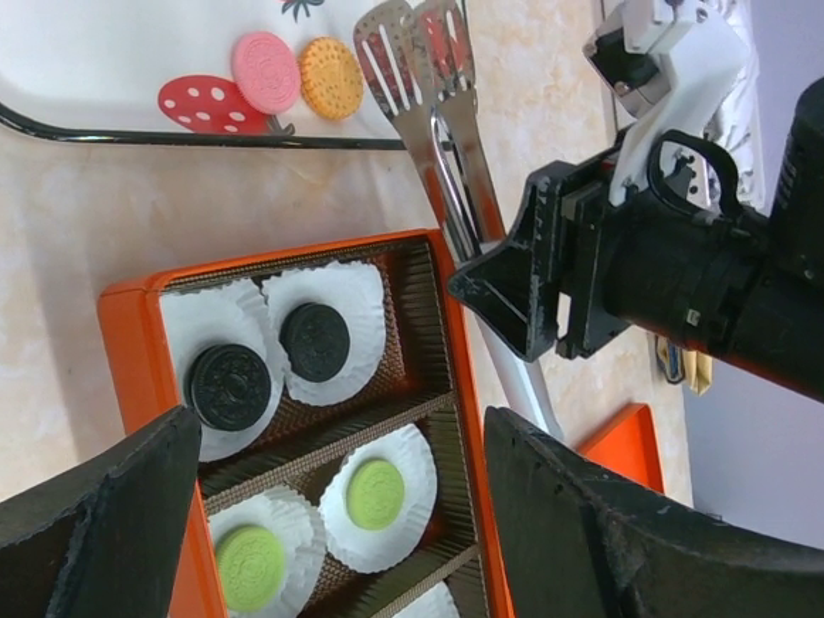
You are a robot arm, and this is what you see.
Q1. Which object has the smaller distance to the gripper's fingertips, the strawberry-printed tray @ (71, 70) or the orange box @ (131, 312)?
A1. orange box

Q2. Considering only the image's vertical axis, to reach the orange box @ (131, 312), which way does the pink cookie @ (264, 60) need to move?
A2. down

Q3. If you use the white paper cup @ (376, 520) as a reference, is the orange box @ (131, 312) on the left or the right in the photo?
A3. left

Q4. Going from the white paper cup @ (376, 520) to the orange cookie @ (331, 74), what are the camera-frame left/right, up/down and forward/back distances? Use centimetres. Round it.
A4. left: 3, up: 28, back: 1

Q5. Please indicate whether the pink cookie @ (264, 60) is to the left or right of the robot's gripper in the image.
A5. left

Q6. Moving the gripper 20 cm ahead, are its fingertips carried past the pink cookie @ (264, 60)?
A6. No

